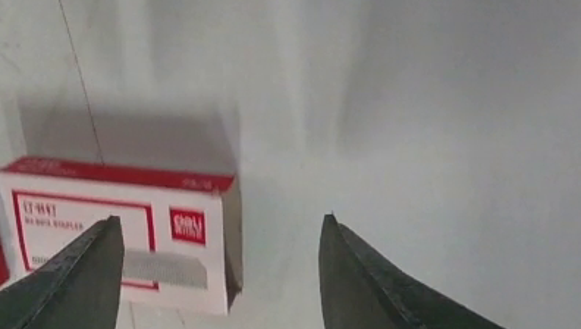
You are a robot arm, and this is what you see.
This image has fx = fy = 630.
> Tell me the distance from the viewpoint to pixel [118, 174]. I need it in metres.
around 0.172 m
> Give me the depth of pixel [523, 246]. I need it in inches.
around 6.4 in
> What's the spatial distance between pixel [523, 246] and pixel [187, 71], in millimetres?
around 96 mm
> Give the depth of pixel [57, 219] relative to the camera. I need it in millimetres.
around 172 mm
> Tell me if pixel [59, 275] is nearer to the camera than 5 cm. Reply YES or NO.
NO
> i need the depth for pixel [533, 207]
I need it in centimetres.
around 15.9 cm
